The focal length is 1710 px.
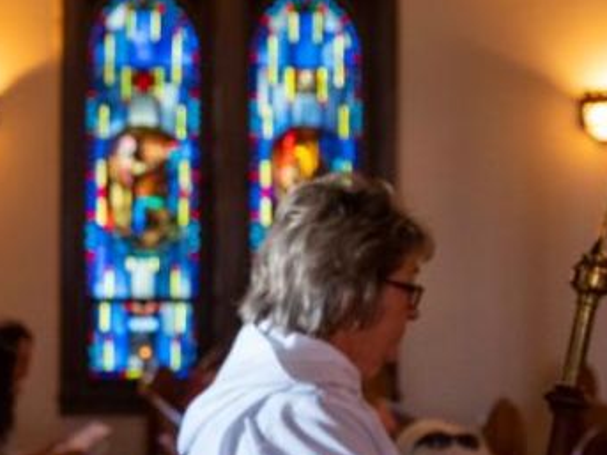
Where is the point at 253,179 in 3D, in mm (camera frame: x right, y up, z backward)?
(-250, 239, -8643)

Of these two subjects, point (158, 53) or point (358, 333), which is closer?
point (358, 333)

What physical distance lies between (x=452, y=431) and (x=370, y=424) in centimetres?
166

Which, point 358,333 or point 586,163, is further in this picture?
point 586,163

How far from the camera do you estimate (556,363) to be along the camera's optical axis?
28.1 ft

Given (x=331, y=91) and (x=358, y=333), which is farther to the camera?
(x=331, y=91)

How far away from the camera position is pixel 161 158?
338 inches

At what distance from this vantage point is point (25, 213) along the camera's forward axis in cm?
822

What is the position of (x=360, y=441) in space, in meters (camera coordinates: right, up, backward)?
(0.07, -0.29, -2.31)

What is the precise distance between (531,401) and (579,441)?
1521 mm

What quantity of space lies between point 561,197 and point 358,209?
6.36m

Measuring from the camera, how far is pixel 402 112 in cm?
861

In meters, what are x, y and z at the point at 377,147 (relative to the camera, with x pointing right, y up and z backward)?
(0.36, 0.40, -8.70)

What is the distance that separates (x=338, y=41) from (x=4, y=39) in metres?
1.71

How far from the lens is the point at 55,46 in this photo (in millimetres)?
8284

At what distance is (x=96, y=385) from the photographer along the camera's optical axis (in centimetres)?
832

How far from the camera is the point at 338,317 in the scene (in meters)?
2.39

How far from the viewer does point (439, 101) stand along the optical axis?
8.62 m

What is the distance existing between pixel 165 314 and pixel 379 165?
4.28ft

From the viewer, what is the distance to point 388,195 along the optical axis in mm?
2497

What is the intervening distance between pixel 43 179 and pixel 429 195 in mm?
1896
